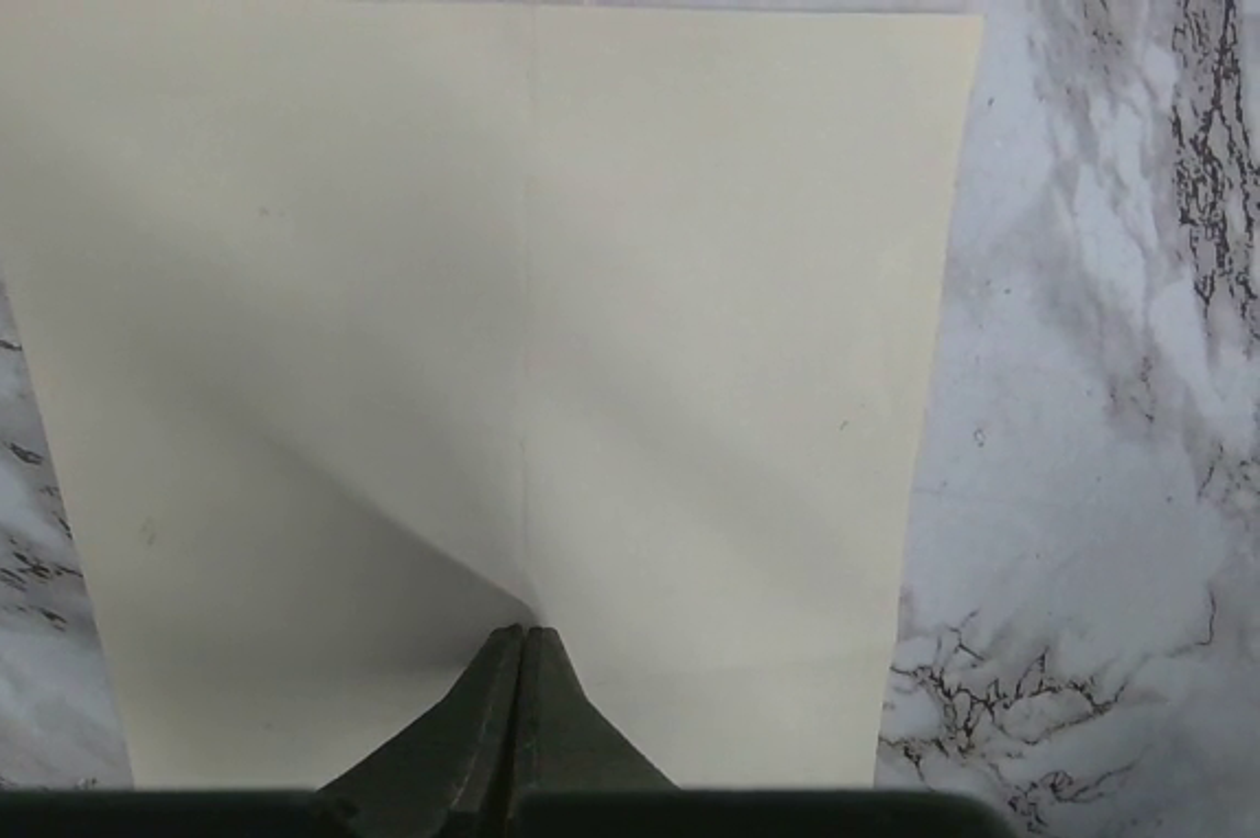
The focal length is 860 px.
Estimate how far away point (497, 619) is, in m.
0.15
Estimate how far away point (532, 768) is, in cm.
8.5
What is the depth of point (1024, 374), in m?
0.16
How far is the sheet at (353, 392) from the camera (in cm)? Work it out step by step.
Actual size: about 14.2 cm
Edges: (38, 392), (925, 392)
Size in the image = 925 - 38 = 887 px
Distance from the camera = focal length * actual size / size in the image = 860 * 14.2 / 887 = 13.8 cm
